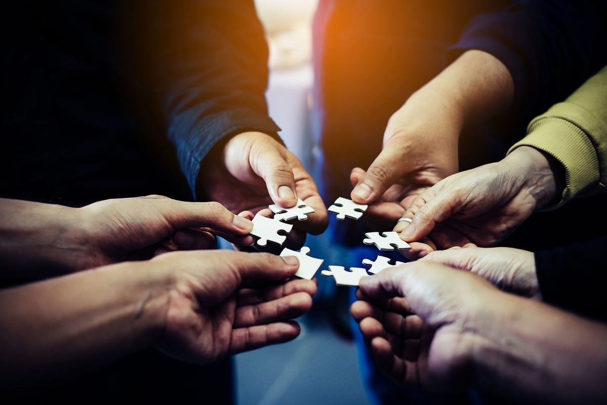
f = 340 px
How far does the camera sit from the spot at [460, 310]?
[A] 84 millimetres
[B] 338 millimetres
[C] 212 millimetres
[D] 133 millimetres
[C]
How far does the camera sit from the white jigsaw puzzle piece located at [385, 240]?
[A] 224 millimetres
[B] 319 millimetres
[B]
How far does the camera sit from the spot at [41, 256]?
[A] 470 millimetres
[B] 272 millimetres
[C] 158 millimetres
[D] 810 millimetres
[B]
